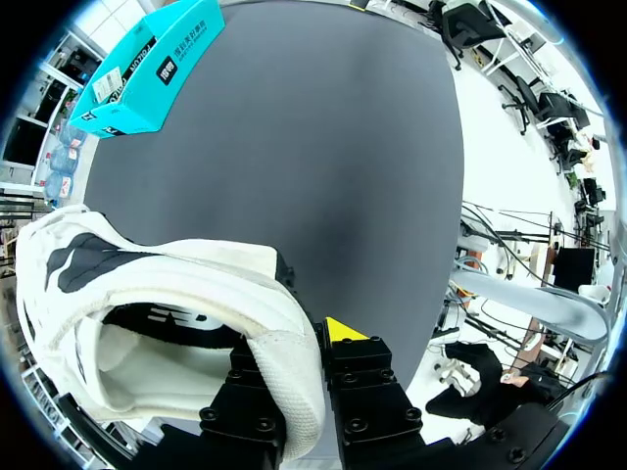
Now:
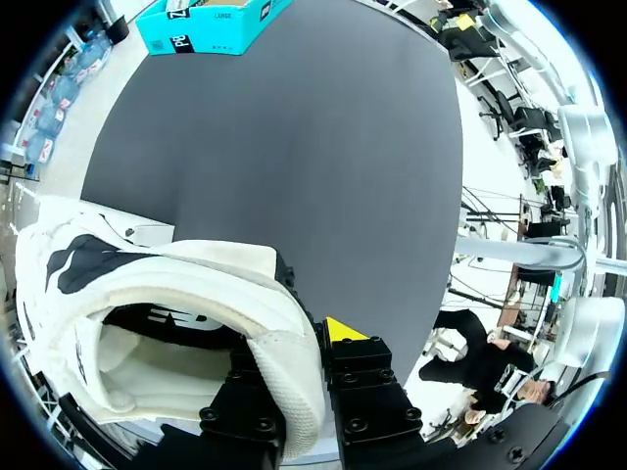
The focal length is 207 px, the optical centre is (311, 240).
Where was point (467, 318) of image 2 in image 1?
[483, 354]
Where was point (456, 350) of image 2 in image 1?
[471, 381]
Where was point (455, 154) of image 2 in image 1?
[447, 194]
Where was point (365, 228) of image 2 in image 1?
hidden
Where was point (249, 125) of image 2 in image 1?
[167, 223]
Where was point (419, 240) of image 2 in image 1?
[373, 327]
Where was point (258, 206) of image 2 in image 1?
hidden
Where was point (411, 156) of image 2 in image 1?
[365, 221]
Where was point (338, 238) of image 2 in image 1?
hidden
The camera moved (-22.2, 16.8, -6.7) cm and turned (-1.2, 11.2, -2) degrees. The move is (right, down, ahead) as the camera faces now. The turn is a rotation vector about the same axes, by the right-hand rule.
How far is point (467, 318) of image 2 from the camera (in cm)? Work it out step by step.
Same point in image 1: (483, 354)
Lens distortion: too large to triangulate
Depth by eye ~ 103.1 cm
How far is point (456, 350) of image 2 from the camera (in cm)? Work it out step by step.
Same point in image 1: (471, 381)
Lens distortion: too large to triangulate
Depth by eye ~ 122.2 cm
